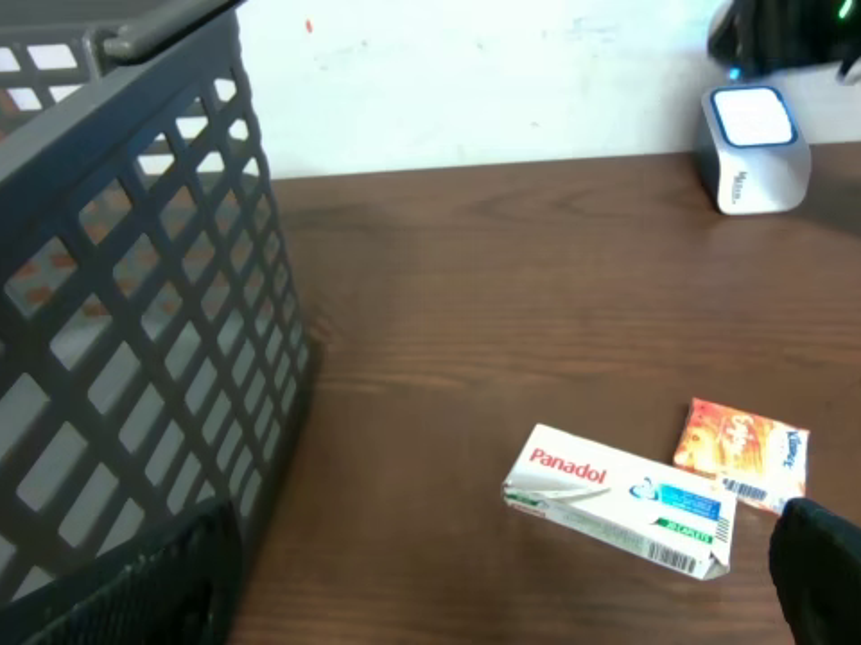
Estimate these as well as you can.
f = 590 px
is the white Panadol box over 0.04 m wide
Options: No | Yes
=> Yes
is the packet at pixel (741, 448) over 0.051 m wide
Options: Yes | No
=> Yes
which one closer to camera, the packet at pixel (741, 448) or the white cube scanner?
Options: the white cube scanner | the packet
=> the packet
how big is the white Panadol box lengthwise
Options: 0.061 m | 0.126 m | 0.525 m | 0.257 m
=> 0.126 m
